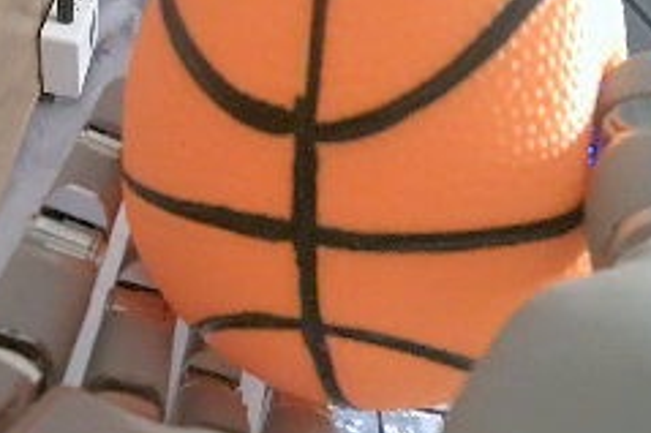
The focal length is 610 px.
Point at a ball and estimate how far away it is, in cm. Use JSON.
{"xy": [377, 47], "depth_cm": 8.8}
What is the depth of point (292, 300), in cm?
10.4
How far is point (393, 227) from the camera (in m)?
0.093
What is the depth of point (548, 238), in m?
0.092
